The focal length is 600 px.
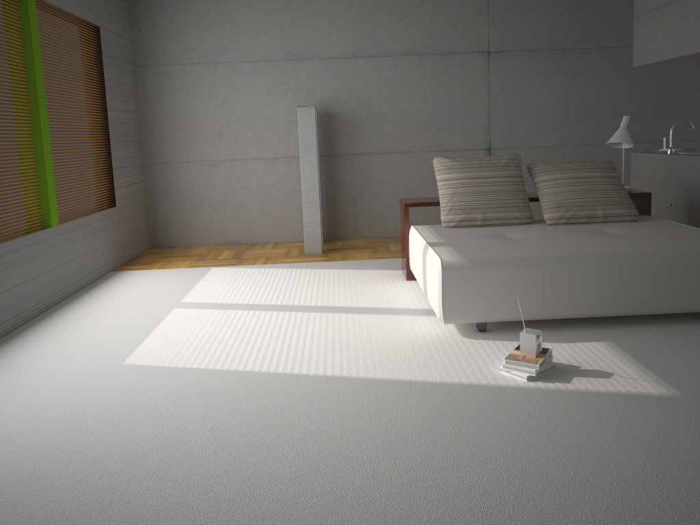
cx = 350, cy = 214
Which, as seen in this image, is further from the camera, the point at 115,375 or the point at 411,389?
the point at 115,375

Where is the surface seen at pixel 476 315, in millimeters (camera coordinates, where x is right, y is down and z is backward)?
(821, 660, -3935)

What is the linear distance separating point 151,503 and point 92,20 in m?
5.40

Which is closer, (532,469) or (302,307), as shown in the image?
(532,469)

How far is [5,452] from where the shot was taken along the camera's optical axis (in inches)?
106

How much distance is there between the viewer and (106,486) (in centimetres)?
240

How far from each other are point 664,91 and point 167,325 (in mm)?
6737

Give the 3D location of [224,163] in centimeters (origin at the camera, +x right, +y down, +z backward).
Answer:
(-161, -65, -773)

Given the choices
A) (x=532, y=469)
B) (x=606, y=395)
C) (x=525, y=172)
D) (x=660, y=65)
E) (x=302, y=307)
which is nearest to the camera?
(x=532, y=469)

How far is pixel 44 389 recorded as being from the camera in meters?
3.39

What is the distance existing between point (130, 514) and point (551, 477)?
1585 millimetres

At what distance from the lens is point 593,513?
6.91 ft

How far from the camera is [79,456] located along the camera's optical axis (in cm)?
264

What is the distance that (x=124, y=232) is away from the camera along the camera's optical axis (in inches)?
273

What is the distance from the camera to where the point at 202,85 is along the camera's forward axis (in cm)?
760

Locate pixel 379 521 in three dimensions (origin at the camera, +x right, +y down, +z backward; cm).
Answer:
(10, 107, -211)

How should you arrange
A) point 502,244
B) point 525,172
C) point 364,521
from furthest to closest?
1. point 525,172
2. point 502,244
3. point 364,521

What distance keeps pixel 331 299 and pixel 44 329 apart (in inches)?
86.4

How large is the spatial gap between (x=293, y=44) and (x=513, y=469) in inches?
244

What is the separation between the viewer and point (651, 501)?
2159 mm

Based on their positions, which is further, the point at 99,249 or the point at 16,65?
the point at 99,249

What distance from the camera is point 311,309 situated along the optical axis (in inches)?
187

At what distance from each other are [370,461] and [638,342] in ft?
6.93
